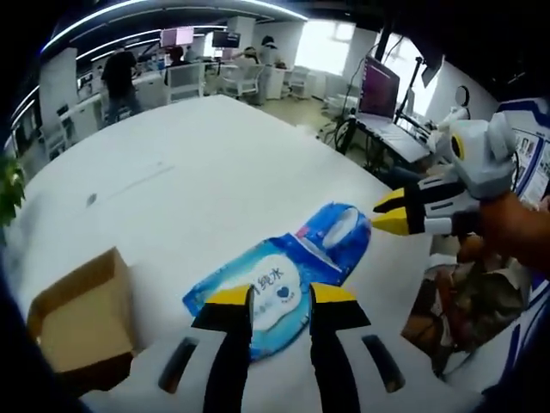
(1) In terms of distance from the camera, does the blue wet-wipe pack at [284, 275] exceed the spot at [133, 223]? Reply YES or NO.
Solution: NO
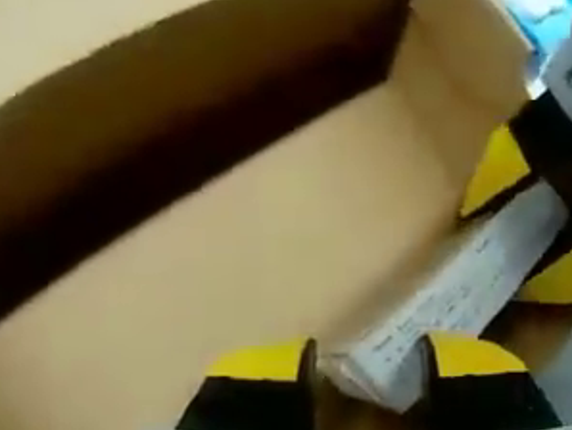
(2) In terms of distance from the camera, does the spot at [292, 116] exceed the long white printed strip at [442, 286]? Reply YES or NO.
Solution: YES
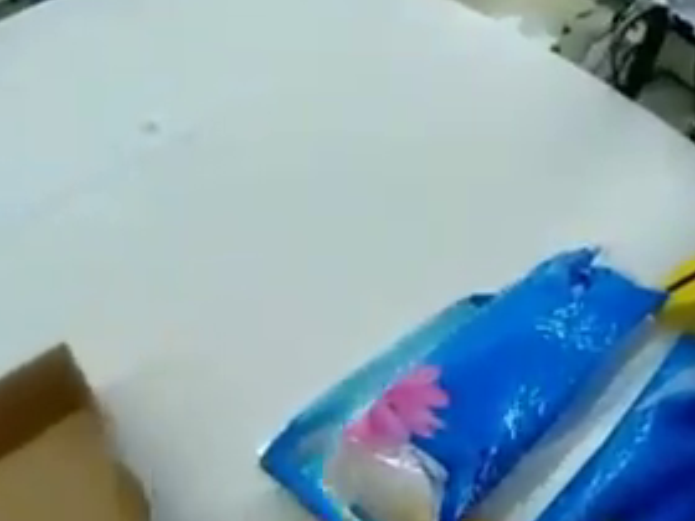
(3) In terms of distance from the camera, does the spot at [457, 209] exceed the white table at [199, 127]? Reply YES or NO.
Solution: NO
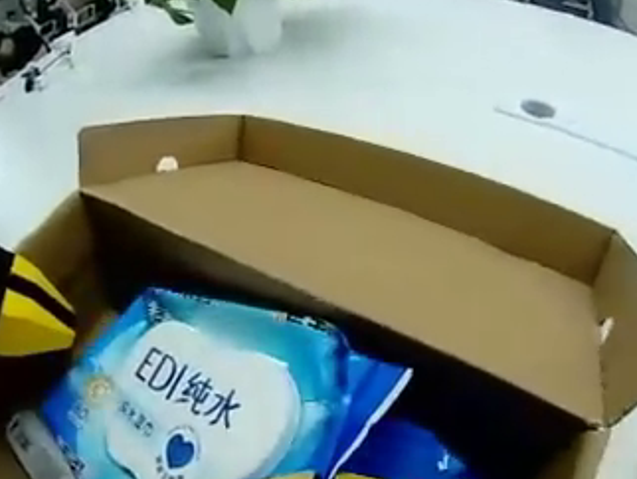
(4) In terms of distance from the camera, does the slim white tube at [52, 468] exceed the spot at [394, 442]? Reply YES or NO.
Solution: YES
